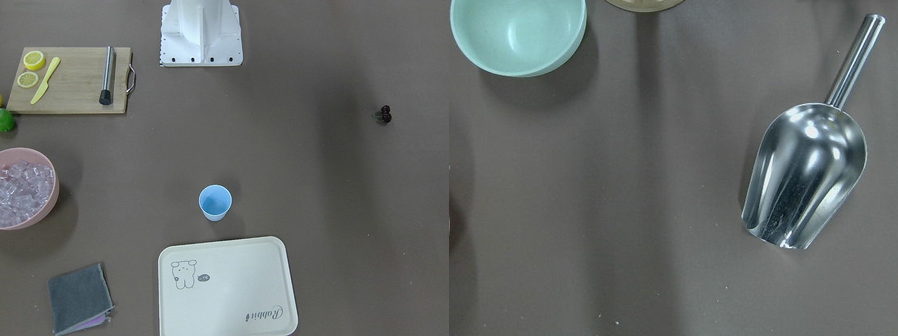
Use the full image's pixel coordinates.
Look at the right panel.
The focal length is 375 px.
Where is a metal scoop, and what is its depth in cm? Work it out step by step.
Position in the image: (807, 182)
Opposite edges: (789, 108), (867, 154)
Span in pixels = √((867 - 789)² + (154 - 108)²) = 91 px
True span ≈ 8.4 cm
Depth = focal length × true span / span in pixels = 375 × 8.4 / 91 = 34.6 cm
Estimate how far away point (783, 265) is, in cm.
38.8
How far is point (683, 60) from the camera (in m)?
0.412
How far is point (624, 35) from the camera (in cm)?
41.8
